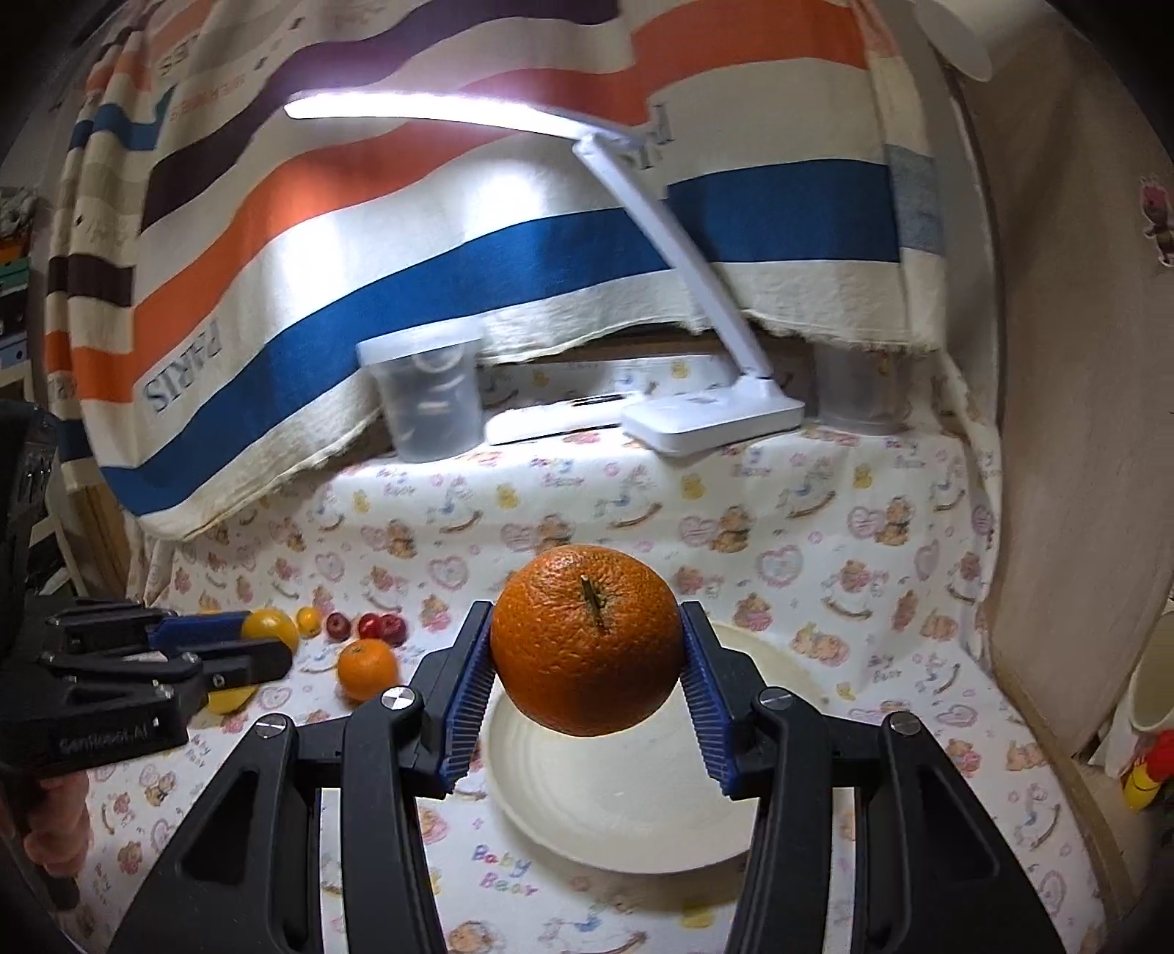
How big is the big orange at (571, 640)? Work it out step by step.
Real span ≈ 4.4 cm
Edges: (491, 640), (682, 640)
Span in pixels = 682 - 491 = 191 px
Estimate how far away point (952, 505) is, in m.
0.277
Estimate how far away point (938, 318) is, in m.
0.183
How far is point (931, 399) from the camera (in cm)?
30.6
